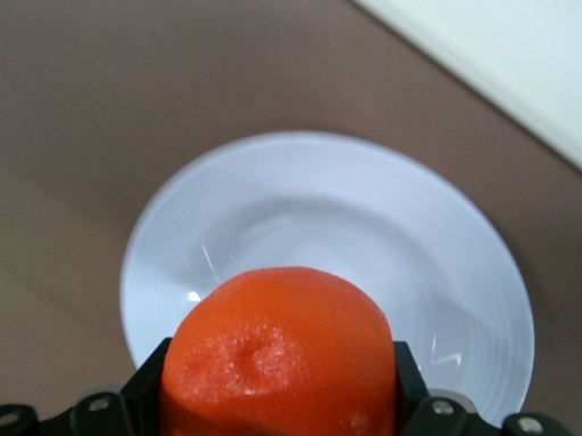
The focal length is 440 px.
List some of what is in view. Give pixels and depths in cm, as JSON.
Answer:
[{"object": "orange", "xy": [278, 365], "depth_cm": 11.5}, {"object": "plate", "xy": [401, 224], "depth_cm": 21.3}]

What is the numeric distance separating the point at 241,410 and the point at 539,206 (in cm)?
17.7

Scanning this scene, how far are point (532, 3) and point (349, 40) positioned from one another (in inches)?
3.24

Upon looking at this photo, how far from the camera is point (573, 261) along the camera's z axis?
0.21 m

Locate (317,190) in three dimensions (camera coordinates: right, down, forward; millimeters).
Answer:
(13, -14, 217)

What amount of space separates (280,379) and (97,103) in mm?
213

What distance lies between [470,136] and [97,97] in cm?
20.7

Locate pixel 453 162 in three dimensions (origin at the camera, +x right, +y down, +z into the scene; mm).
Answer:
(82, -28, 218)

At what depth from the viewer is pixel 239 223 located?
23.7cm

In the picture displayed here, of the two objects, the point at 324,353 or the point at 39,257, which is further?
the point at 39,257

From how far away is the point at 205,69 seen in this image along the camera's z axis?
23.7cm

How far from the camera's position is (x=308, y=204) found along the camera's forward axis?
0.739ft

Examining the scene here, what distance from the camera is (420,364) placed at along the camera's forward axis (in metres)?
0.24

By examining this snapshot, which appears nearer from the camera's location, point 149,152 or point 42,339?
point 149,152

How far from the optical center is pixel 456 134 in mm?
213

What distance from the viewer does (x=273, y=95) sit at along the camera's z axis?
0.23 meters

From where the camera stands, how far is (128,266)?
0.25 meters

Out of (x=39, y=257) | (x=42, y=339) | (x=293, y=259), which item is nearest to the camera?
(x=293, y=259)
